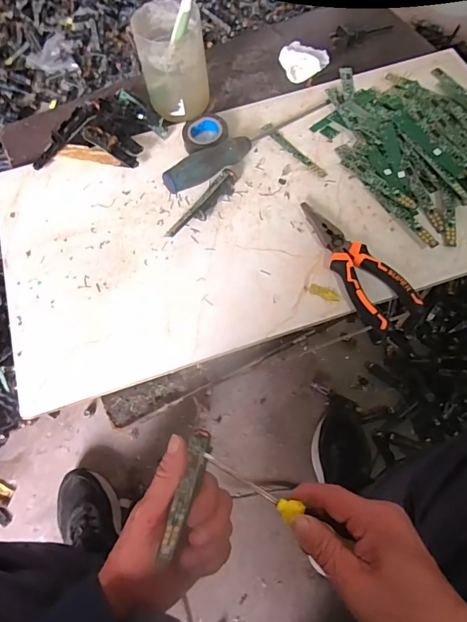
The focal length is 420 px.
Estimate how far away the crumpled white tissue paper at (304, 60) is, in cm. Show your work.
Opposite edges: (285, 73), (327, 51)
Real span across the line of sight ≈ 6.1 cm
Span in pixels = √((327 - 285)² + (73 - 51)²) = 47 px
Distance from the camera = focal length · real span / span in pixels = 420 · 6.1 / 47 = 54.5 cm
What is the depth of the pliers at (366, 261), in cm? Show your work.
Opposite edges: (303, 203), (388, 331)
Real span across the line of sight ≈ 15.3 cm
Span in pixels = √((388 - 303)² + (331 - 203)²) = 154 px
Distance from the camera = focal length · real span / span in pixels = 420 · 15.3 / 154 = 41.7 cm
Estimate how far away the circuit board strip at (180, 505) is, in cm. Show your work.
Opposite edges: (204, 431), (164, 565)
Real span across the line of sight ≈ 10.5 cm
Span in pixels = √((204 - 164)² + (565 - 431)²) = 140 px
Distance from the camera = focal length · real span / span in pixels = 420 · 10.5 / 140 = 31.5 cm
